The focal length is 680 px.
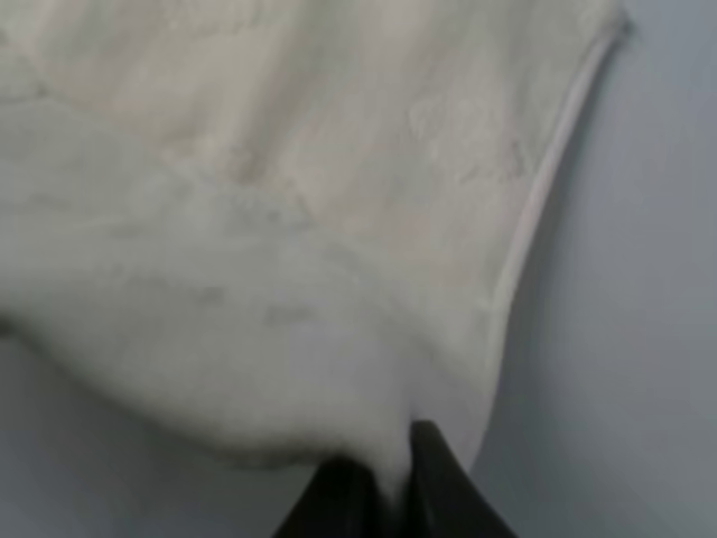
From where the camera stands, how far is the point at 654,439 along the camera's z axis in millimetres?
206

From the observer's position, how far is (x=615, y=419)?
0.671ft
